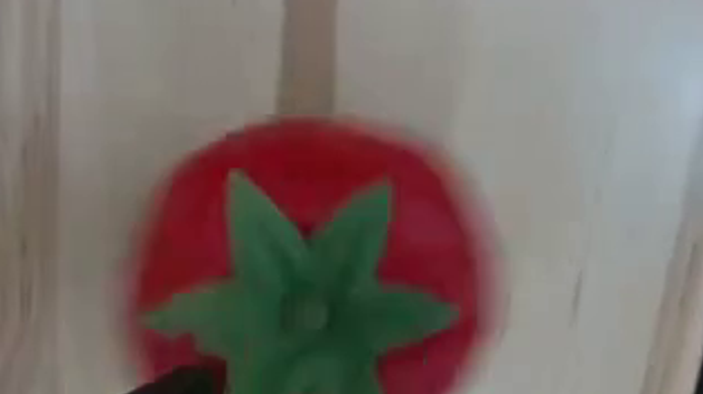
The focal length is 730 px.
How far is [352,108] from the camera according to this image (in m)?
0.172

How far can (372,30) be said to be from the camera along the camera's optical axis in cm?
16.9

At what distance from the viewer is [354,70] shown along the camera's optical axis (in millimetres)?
170

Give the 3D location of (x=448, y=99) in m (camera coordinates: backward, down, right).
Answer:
(-0.177, -0.023, 0.024)

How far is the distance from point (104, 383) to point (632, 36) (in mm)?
157

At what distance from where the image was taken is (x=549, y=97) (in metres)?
0.186

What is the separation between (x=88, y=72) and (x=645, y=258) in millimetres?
156

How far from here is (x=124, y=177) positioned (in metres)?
0.158

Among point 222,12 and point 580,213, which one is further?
point 580,213

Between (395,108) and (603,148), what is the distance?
0.062 meters

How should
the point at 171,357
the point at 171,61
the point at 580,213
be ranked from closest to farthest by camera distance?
1. the point at 171,357
2. the point at 171,61
3. the point at 580,213

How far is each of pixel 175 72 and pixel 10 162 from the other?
3.8 cm

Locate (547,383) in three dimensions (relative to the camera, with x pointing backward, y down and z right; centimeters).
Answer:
(-20.5, 5.5, 5.7)

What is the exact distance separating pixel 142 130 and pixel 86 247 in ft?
0.091

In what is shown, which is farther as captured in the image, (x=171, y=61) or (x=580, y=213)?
(x=580, y=213)

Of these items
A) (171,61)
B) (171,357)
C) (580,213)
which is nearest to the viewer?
(171,357)

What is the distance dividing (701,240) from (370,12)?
12.3cm

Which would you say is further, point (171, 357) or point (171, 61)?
point (171, 61)

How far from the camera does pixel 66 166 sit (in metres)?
0.154

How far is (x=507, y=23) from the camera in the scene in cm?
17.8

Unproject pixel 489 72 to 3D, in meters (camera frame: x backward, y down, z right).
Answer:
(-0.180, -0.030, 0.034)

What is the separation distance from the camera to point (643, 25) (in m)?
0.191

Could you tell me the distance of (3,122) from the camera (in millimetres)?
149
